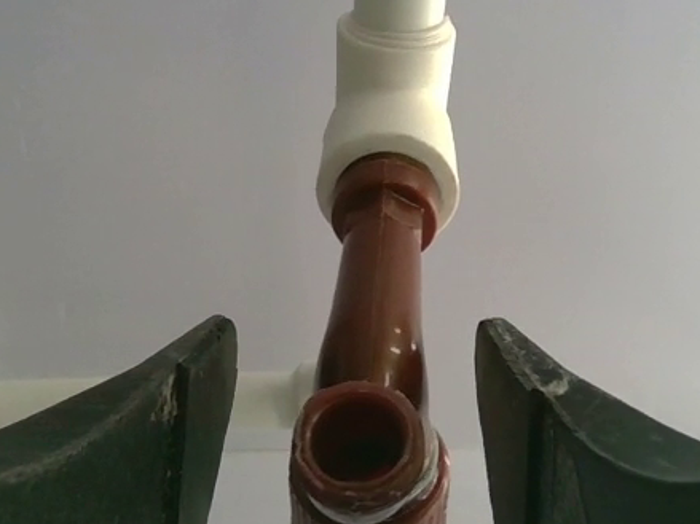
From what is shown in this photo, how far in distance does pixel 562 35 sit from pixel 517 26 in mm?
41

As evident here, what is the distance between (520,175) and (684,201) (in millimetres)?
168

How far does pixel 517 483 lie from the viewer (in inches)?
3.97

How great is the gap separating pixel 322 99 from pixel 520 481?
0.54 metres

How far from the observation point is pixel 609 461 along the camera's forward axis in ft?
0.22

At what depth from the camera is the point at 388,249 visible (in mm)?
152

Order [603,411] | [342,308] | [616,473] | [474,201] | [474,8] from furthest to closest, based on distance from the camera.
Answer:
[474,201], [474,8], [342,308], [603,411], [616,473]

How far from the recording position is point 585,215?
0.66 metres

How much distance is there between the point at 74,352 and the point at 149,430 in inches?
26.08

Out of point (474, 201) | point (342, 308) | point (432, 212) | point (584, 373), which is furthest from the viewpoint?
point (584, 373)

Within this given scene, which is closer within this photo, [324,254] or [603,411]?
[603,411]

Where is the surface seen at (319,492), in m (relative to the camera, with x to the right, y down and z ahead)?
(-0.005, 0.036, 0.110)

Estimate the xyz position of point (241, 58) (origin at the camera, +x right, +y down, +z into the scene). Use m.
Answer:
(-0.091, -0.173, 0.589)

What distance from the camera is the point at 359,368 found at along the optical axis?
4.99 inches

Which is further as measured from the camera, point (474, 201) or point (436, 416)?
point (436, 416)

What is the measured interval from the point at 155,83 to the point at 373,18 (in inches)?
18.22

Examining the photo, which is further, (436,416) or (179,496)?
(436,416)

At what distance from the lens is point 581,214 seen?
65.5 cm

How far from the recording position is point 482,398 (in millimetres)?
134

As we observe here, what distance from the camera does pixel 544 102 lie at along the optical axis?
23.92 inches

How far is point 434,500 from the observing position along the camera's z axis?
0.12m

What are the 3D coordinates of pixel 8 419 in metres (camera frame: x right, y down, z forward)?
(-0.138, 0.064, 0.289)

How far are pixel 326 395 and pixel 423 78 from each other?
10.1 cm
